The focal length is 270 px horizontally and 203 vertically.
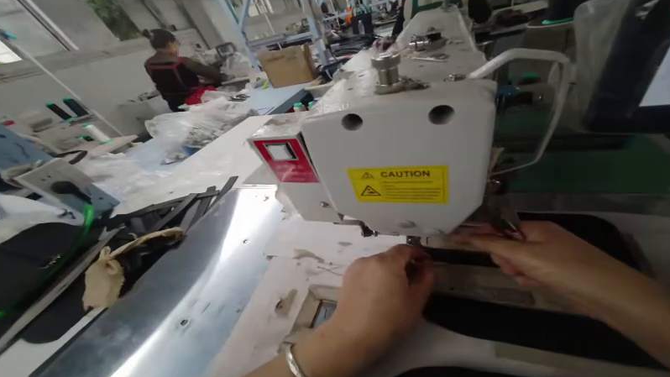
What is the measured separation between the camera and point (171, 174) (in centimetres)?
74.5

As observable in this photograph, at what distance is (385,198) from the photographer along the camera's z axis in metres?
0.193

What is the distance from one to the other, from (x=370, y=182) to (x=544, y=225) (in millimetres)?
171

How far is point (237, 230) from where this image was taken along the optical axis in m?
1.906

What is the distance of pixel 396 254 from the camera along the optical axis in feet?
0.798

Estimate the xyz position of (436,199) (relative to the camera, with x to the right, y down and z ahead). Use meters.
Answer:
(0.068, 0.010, 0.181)

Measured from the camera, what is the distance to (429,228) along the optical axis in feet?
0.710

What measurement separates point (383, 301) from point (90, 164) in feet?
4.181

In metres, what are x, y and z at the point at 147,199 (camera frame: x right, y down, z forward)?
(-0.461, 0.037, 0.652)

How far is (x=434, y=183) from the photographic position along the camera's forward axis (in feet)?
0.555

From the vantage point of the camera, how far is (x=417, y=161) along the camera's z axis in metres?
0.161

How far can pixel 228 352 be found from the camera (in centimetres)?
27.7

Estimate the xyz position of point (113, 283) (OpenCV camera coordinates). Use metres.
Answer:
(-0.320, 0.184, 0.384)

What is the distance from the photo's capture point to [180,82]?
2319 mm
